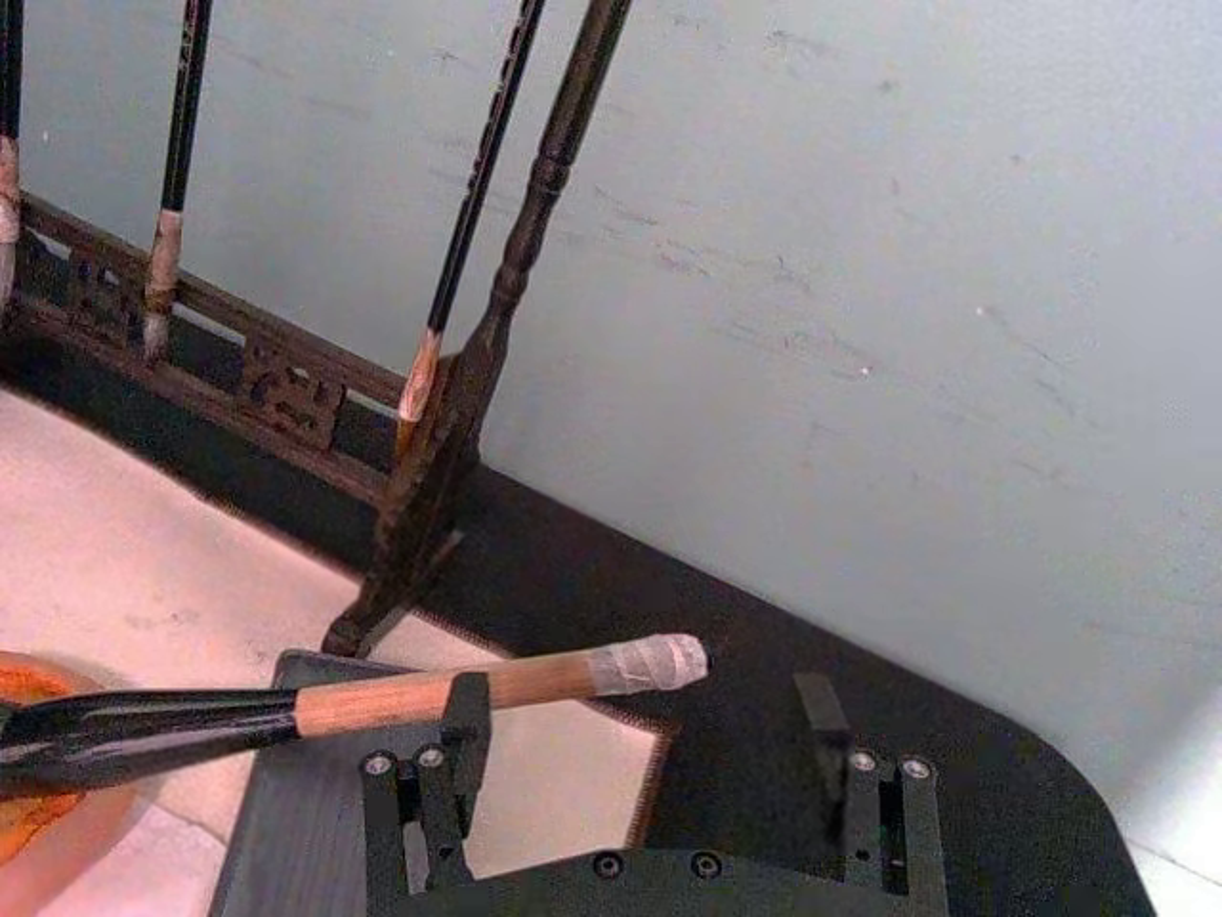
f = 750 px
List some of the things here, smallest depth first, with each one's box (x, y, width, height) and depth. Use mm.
1. large calligraphy brush: [0, 634, 708, 163]; 186 mm
2. orange and white bowl: [0, 651, 136, 266]; 209 mm
3. large calligraphy brush: [395, 0, 149, 460]; 285 mm
4. large calligraphy brush: [143, 0, 69, 363]; 301 mm
5. white felt mat: [0, 390, 664, 485]; 306 mm
6. dark wooden brush rack: [6, 0, 624, 655]; 317 mm

